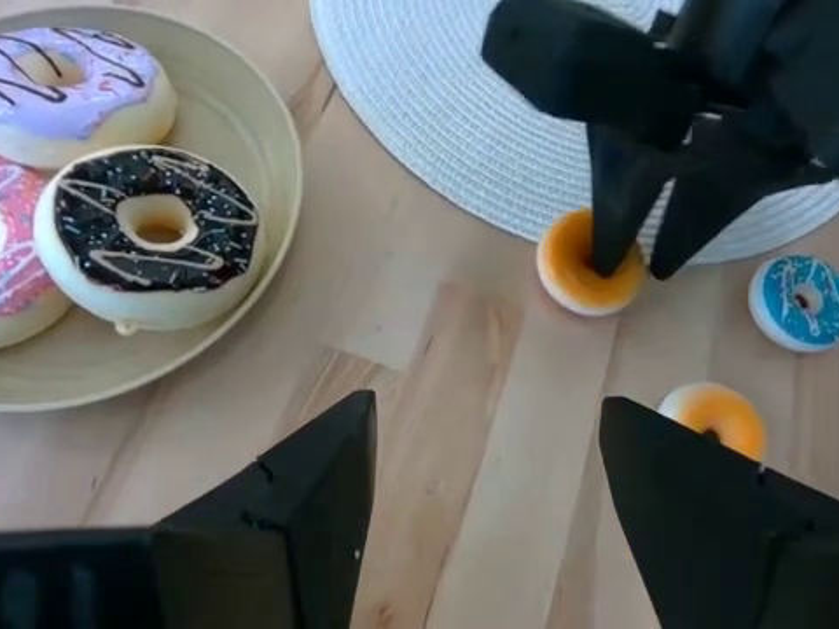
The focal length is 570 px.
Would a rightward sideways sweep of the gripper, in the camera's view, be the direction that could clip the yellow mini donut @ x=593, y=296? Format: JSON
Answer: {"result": "yes"}
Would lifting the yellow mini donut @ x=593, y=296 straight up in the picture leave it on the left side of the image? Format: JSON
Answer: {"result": "no"}
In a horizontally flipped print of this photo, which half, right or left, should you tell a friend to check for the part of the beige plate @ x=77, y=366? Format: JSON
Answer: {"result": "right"}
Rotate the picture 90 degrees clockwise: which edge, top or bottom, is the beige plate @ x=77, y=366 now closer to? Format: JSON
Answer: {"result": "top"}
